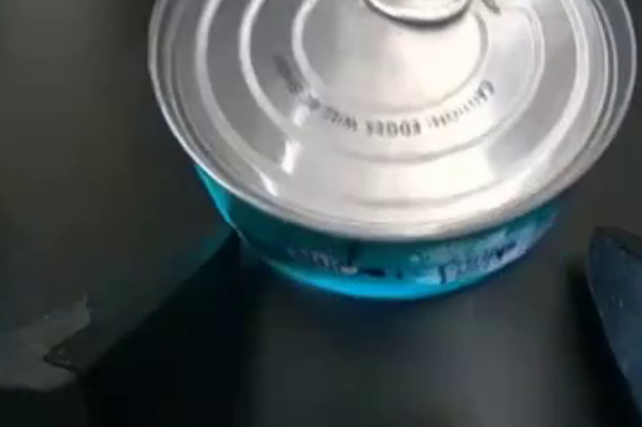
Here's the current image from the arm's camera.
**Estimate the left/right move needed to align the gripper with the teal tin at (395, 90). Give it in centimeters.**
Best guess: 0.5 centimeters to the left.

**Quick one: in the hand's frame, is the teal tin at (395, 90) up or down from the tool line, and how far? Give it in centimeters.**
Moving 3.4 centimeters up aligns it.

